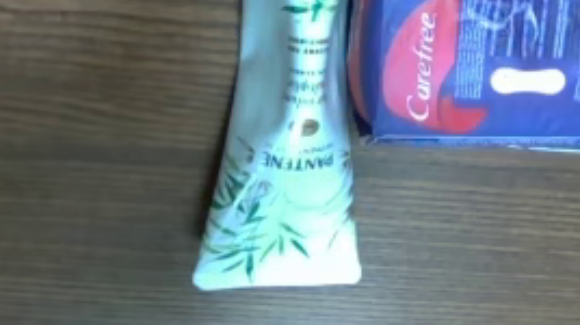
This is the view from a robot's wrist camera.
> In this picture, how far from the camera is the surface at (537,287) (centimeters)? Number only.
35
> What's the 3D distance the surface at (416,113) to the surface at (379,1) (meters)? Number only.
0.05
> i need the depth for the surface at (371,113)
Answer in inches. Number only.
11
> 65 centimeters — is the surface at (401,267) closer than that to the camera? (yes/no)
yes
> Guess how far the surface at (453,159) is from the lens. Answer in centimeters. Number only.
33
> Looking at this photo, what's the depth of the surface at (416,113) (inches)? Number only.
11
